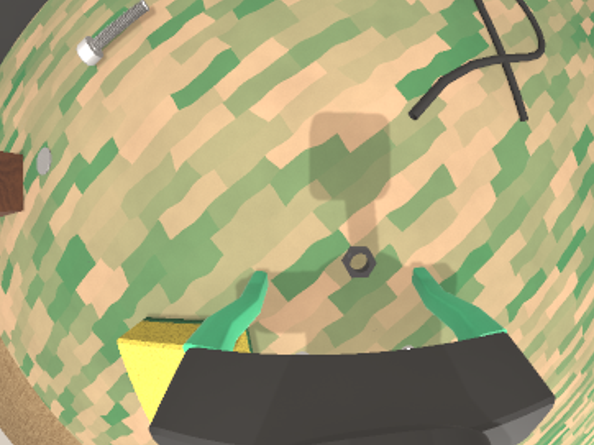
Figure out the distance from the fingertips to the coin. I need it in cm.
Answer:
About 24.3 cm from the coin.
What is the lateral distance, with direction, from the gripper tips to the point at (x=442, y=242), in cm?
Answer:
Close to 6.3 cm to the right.
Distance from the end of the fingers to the bolt, please. I need it in cm.
Answer:
It's 23.3 cm.
Is the nut positioned to the left or right of the gripper in this frame?
Answer:
Right for the nut.
